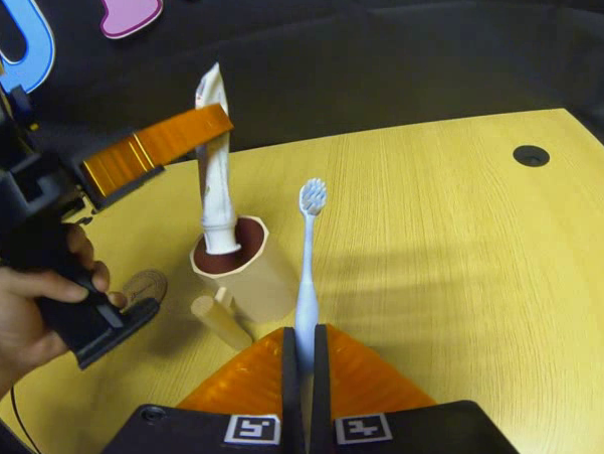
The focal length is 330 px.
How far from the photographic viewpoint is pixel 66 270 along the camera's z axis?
6.79 inches

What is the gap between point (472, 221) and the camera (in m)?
0.33

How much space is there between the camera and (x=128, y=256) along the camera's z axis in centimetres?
48.8

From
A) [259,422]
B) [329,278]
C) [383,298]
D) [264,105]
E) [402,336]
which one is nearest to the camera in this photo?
[259,422]

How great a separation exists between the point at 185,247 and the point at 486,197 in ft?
1.38

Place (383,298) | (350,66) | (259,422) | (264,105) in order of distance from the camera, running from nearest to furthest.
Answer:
(259,422)
(383,298)
(350,66)
(264,105)

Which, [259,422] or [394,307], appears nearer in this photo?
[259,422]

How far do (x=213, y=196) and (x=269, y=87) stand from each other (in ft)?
1.07

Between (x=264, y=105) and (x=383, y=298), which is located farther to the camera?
(x=264, y=105)

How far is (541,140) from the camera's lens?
1.216 ft

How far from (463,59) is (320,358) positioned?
487mm

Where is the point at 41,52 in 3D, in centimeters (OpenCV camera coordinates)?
(-49.5, -34.4, 36.6)

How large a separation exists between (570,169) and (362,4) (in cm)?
38.1

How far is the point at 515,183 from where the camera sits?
33.8 cm

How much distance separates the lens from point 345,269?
1.125ft

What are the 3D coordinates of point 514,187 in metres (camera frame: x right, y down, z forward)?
(0.262, -0.046, 0.335)

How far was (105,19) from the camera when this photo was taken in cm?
34.0

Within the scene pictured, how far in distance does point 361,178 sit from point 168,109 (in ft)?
1.24

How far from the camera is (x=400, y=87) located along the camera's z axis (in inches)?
17.48

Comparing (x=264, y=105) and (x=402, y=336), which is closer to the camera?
(x=402, y=336)

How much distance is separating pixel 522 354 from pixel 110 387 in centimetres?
43.5

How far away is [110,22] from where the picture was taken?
1.136 feet

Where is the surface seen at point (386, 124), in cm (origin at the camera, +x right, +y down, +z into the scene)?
(14.6, -19.6, 51.5)
